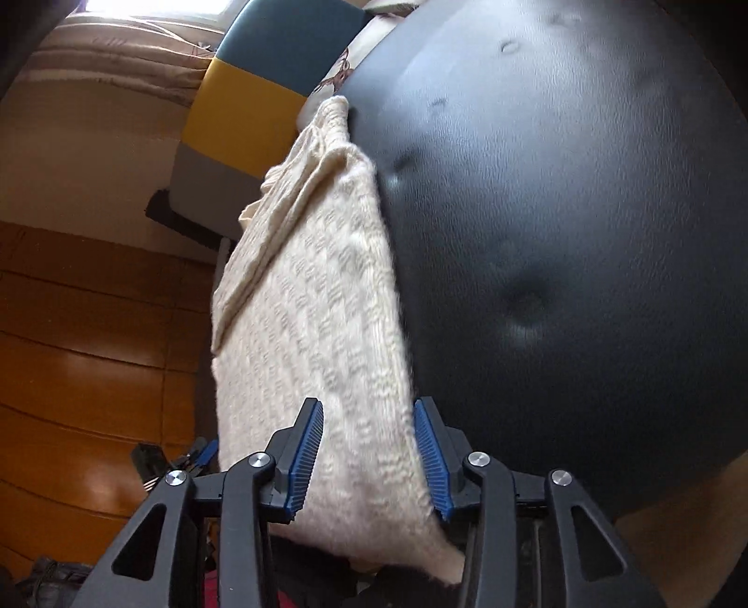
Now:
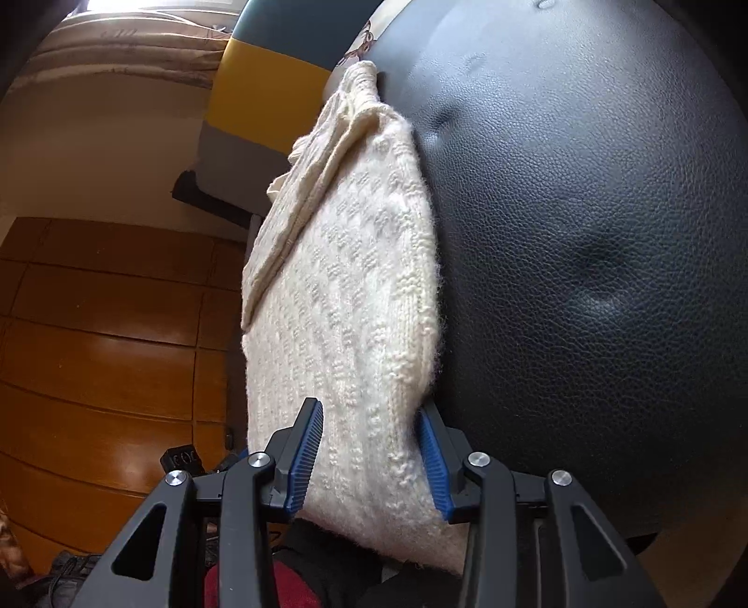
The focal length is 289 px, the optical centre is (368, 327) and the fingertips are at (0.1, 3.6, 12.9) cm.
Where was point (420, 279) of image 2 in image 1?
[383, 309]
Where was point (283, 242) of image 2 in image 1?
[253, 270]
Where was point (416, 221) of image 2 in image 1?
[376, 258]
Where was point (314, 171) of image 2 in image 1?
[285, 205]
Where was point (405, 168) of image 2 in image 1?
[367, 209]
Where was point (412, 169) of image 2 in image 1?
[373, 211]
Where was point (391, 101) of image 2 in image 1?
[359, 139]
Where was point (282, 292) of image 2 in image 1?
[252, 319]
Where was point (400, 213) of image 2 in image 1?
[362, 251]
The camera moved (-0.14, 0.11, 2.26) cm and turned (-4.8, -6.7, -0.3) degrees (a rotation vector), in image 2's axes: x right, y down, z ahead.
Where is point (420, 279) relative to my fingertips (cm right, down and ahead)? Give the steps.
Same point in image 1: (383, 309)
Lens distortion: small
With the camera's turn undone = (383, 309) rotated by (4.8, 6.7, 0.3) degrees = (418, 284)
Parallax in y = 284 − 279 = 5 px, too small to triangulate
Estimated depth ≈ 13.8 cm
Right of the camera = (x − centre x) × depth ÷ focal length = (420 − 368) × 13.8 ÷ 289 = 2.5 cm
Down from the camera = (y − centre y) × depth ÷ focal length = (279 − 327) × 13.8 ÷ 289 = -2.3 cm
From the fingertips = (right, down, depth) − fingertips = (2.5, -2.3, 13.8) − (0.1, 3.6, 12.9) = (2.4, -5.9, 0.9) cm
Is that point where the fingertips would close? no
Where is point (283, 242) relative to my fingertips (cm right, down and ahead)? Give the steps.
Same point in image 1: (253, 270)
Lens distortion: small
With the camera's turn undone = (253, 270) rotated by (4.8, 6.7, 0.3) degrees = (289, 247)
Parallax in x = 289 − 283 = 6 px, too small to triangulate
Estimated depth ≈ 33.3 cm
Right of the camera ≈ -10.5 cm
Down from the camera ≈ -10.5 cm
From the fingertips = (right, down, depth) − fingertips = (-10.5, -10.5, 33.3) − (0.1, 3.6, 12.9) = (-10.6, -14.1, 20.4) cm
Is that point where the fingertips would close? no
